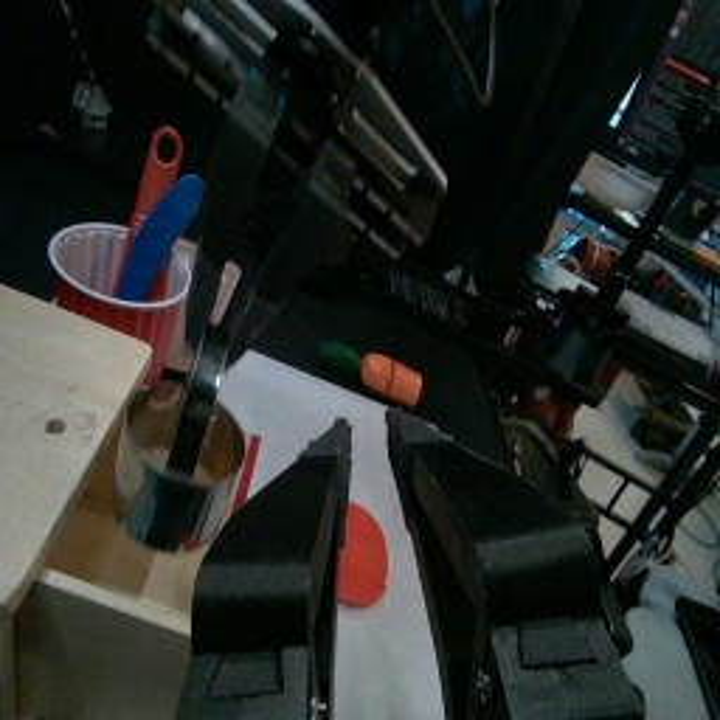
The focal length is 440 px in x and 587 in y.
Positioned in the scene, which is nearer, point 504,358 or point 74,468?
point 74,468

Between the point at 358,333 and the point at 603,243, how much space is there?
53.12 inches

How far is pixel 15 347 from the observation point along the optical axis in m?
0.217

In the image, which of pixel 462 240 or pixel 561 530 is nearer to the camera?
pixel 561 530

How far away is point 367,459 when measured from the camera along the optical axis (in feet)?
1.392

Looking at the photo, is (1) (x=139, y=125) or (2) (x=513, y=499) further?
(1) (x=139, y=125)

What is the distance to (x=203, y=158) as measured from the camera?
29.27 inches

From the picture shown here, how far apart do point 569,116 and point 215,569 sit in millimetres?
801

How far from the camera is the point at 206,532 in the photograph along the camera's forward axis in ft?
0.735

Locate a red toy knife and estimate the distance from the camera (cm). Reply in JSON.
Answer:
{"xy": [158, 175], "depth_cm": 32.6}

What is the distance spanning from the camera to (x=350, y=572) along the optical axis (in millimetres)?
324

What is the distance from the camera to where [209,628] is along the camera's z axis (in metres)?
0.069

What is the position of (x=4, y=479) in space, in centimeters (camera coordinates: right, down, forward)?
(-14.5, 3.4, 17.5)

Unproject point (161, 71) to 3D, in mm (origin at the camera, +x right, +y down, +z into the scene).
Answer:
(-323, -355, 699)

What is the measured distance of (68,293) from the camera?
271 mm

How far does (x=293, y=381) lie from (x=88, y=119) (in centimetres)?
51.4

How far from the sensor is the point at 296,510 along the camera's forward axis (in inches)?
3.49

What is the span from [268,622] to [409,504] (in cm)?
6.2
